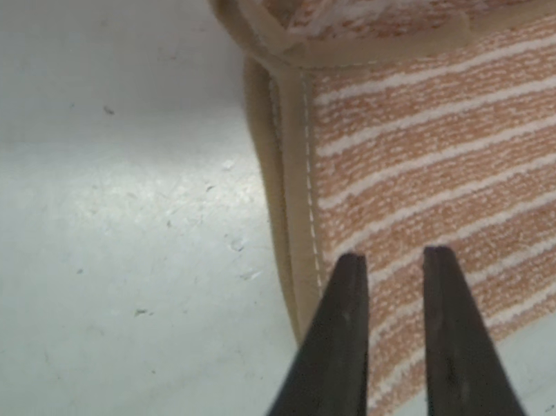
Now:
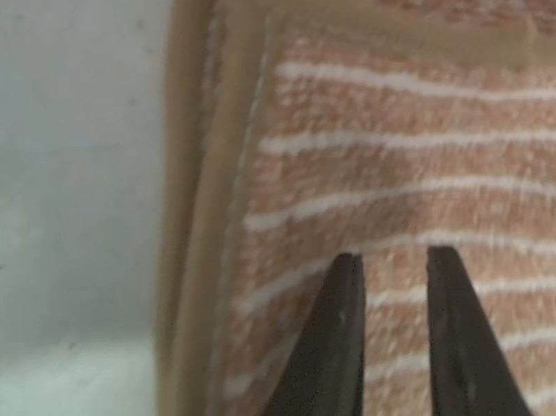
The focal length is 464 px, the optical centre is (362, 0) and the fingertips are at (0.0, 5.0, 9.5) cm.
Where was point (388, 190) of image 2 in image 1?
[415, 159]
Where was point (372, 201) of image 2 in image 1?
[406, 171]
